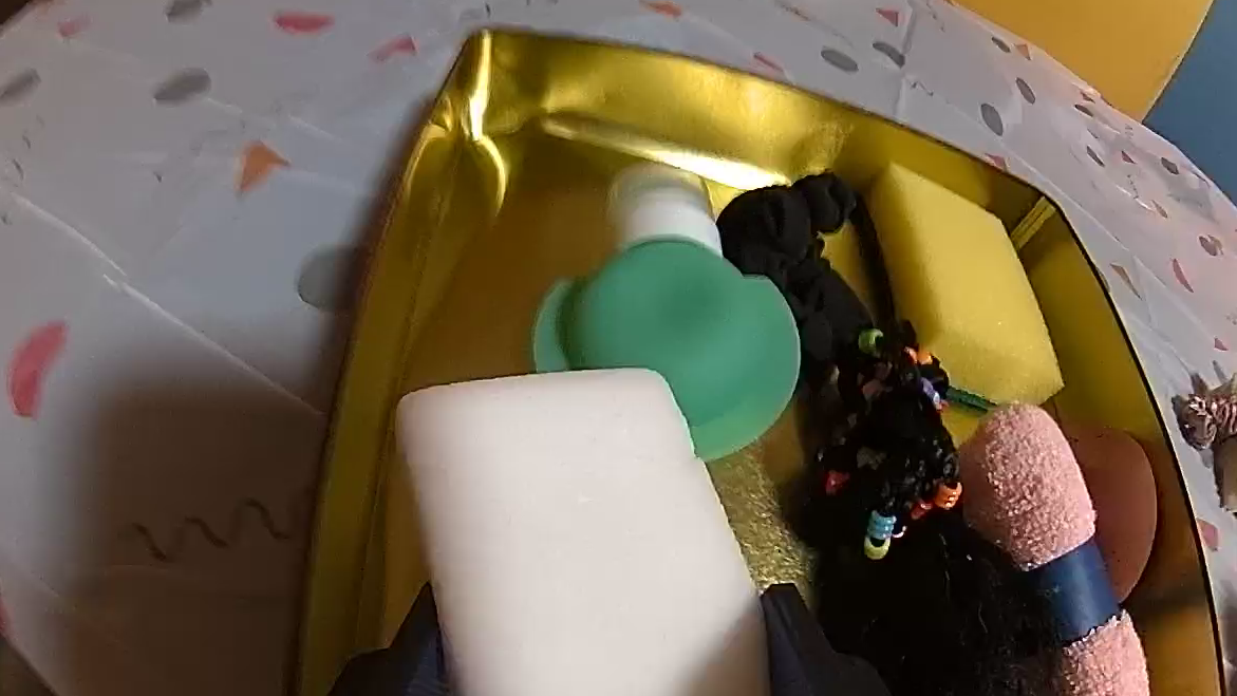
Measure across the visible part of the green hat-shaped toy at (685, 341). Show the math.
True size ≈ 6.8 cm
Edge pixels: (572, 280), (790, 398)
Size in the image = sqrt((790 - 572)^2 + (398 - 280)^2) = 248 px
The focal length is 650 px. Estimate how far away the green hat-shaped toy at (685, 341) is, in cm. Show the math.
Distance from the camera = focal length * true size / size in the image = 650 * 6.8 / 248 = 17.8 cm
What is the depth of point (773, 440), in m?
0.198
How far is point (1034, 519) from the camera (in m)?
0.161
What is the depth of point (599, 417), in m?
0.123
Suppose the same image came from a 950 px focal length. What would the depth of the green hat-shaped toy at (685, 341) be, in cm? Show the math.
Distance from the camera = focal length * true size / size in the image = 950 * 6.8 / 248 = 26.0 cm
